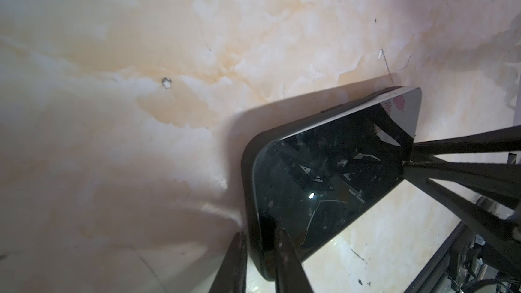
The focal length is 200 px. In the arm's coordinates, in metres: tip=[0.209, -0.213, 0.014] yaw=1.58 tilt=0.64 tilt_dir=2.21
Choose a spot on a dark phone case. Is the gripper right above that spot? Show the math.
Dark phone case: pixel (276, 134)
Going straight down, the gripper lands at: (256, 246)
Gap right in the image ≈ 0.009 m
Gap up in the image ≈ 0.049 m
Image right, in the arm's axes = (cos(yaw), sin(yaw)) = (cos(1.58), sin(1.58)) = (-0.009, 1.000)
Image up, in the arm's axes = (-sin(yaw), cos(yaw)) = (-1.000, -0.009)
Move = gap right × image right + gap up × image up = 0.009 × (-0.009, 1.000) + 0.049 × (-1.000, -0.009) = (-0.049, 0.009) m
New position = tip + move = (0.209, -0.213) + (-0.049, 0.009) = (0.160, -0.204) m
Length of the move = √((-0.049)² + 0.009²) = 0.050 m
Lined up (within 0.02 m)? 0.050 ≥ 0.02, so no
